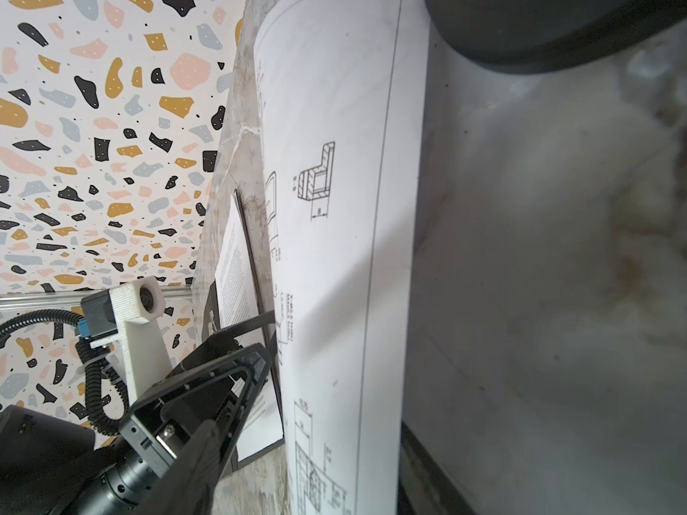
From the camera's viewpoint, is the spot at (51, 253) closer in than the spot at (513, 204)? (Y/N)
N
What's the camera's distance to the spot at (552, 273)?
10.4 centimetres
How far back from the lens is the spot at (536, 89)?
10.7 centimetres
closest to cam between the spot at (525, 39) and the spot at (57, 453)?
The spot at (525, 39)
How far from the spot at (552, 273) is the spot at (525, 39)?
6.4 centimetres
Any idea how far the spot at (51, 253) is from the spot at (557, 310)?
96.5 centimetres
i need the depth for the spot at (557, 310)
10.3 centimetres
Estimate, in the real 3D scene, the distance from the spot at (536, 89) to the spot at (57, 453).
31.5 centimetres
